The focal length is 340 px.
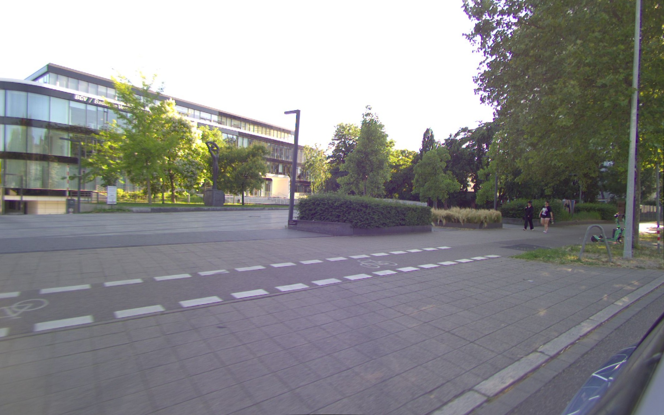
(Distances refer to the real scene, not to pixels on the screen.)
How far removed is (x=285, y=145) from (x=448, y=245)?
215 ft

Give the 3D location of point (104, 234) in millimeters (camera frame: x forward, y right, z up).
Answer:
(9737, -6335, -856)

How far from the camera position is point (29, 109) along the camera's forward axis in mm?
39627

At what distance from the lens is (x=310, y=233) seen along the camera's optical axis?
11893 mm

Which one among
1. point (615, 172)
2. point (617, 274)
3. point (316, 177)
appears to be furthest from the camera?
point (316, 177)

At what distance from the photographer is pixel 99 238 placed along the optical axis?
29.6 feet

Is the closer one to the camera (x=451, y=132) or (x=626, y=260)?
(x=626, y=260)

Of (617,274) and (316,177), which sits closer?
(617,274)

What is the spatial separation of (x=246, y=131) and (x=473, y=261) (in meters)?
61.2

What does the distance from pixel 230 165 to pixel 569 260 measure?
26.2 metres

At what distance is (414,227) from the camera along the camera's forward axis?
47.7 feet

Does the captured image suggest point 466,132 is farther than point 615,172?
Yes

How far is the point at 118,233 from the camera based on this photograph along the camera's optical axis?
33.2ft

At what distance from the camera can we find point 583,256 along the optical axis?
887 centimetres

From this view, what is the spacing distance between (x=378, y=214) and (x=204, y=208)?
14583 mm

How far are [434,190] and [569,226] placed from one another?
1009 centimetres

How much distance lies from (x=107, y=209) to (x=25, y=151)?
1217 inches

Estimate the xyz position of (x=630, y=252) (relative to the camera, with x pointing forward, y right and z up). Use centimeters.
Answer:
(926, 817, -128)

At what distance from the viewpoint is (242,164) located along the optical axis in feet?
93.5

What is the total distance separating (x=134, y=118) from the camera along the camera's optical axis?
21.2 meters

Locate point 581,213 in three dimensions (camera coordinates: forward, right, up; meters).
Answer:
(29.39, 21.70, -0.86)

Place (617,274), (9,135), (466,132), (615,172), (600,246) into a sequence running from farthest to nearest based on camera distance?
(466,132), (615,172), (9,135), (600,246), (617,274)

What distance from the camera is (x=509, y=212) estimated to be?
2393 centimetres
